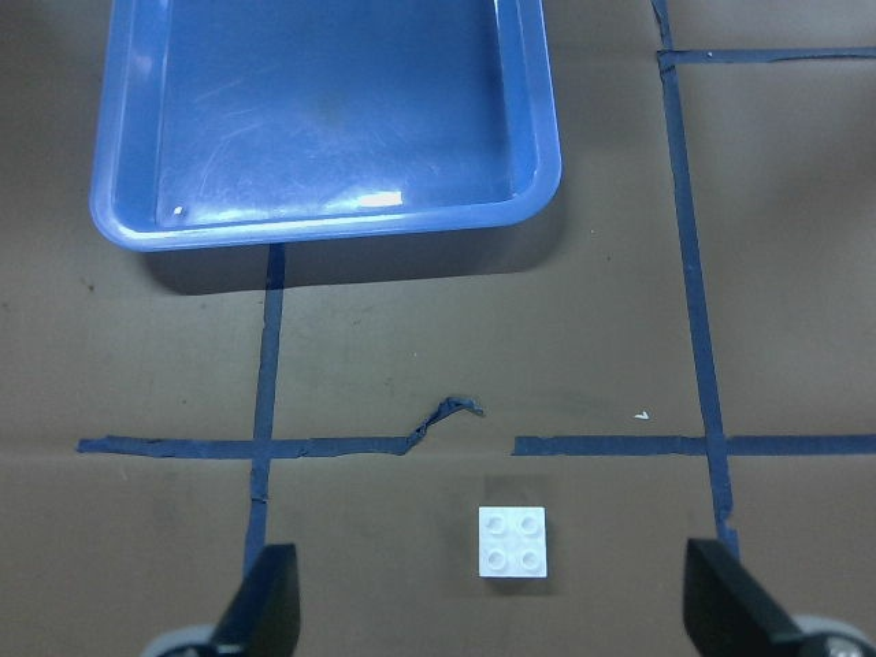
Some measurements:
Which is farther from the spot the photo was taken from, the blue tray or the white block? blue tray
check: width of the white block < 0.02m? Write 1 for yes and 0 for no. 0
